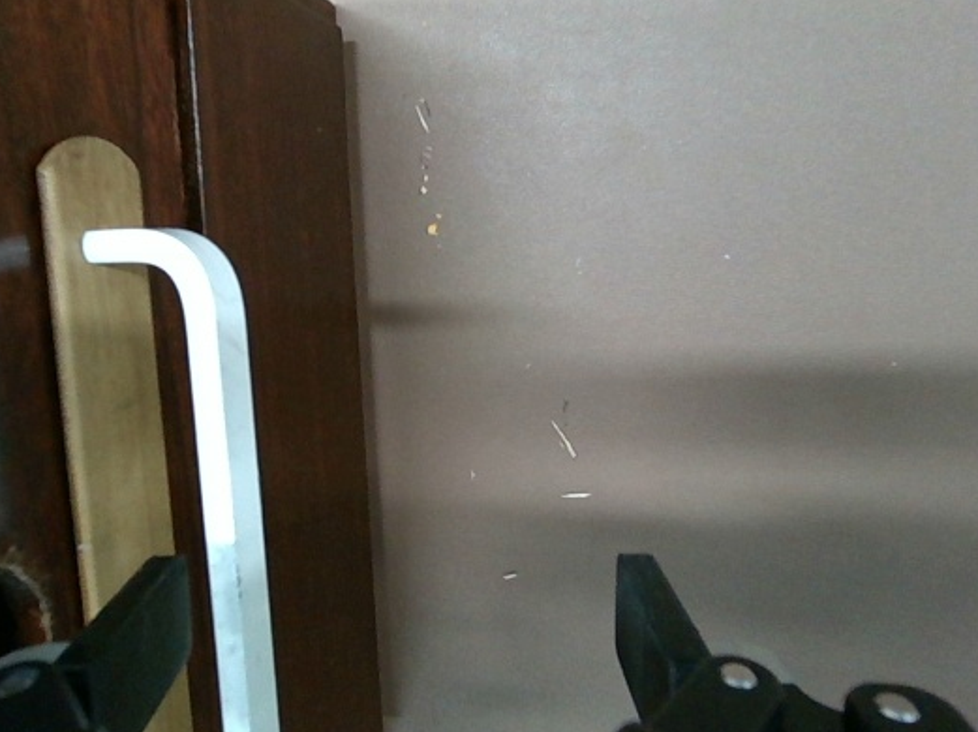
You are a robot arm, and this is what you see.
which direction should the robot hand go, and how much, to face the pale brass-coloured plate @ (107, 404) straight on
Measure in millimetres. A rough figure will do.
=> left by 65 mm; up by 39 mm
